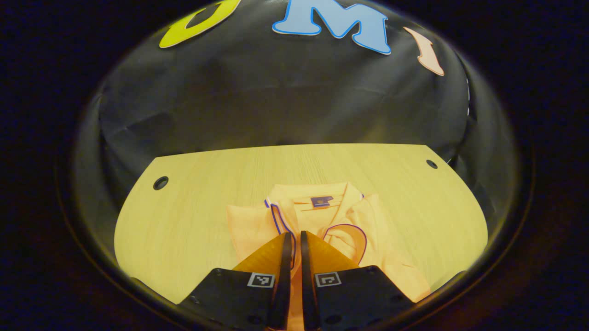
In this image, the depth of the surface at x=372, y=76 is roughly two hundred ninety millimetres.
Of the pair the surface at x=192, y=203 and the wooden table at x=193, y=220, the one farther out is the surface at x=192, y=203.
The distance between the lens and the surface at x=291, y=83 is three hundred one millimetres.
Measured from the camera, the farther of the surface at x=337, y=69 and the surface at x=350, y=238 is the surface at x=337, y=69.
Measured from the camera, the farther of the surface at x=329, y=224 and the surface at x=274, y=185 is the surface at x=274, y=185.
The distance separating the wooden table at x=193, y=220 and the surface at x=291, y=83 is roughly three hundred ninety-four millimetres.
